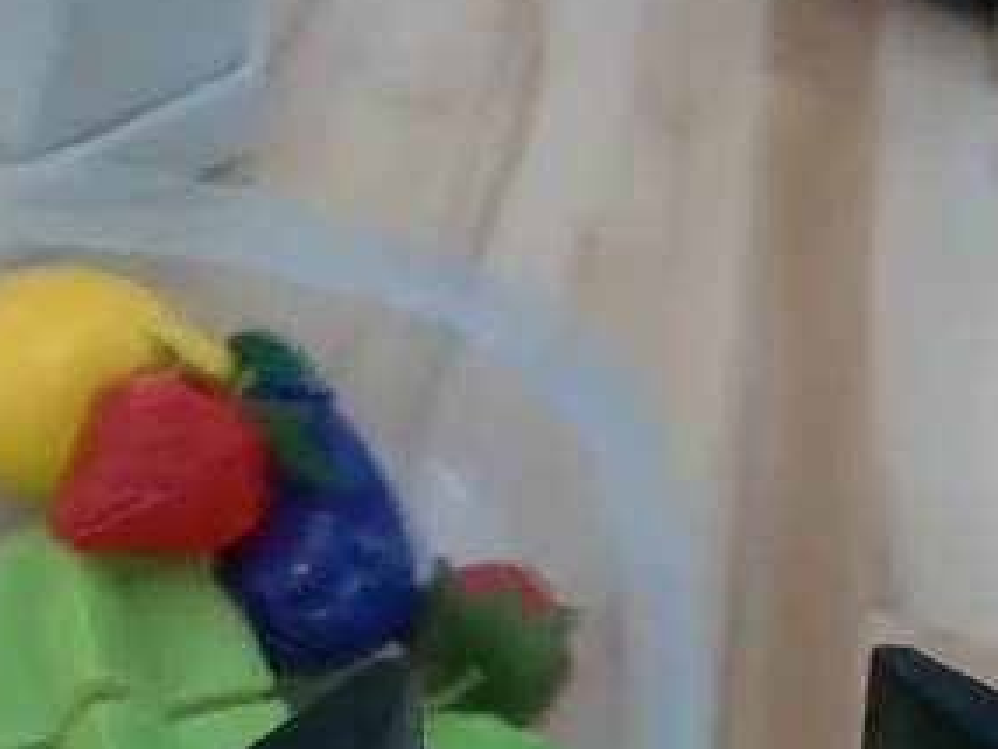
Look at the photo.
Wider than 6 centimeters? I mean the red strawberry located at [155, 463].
No.
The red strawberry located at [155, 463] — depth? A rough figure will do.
17 centimeters.
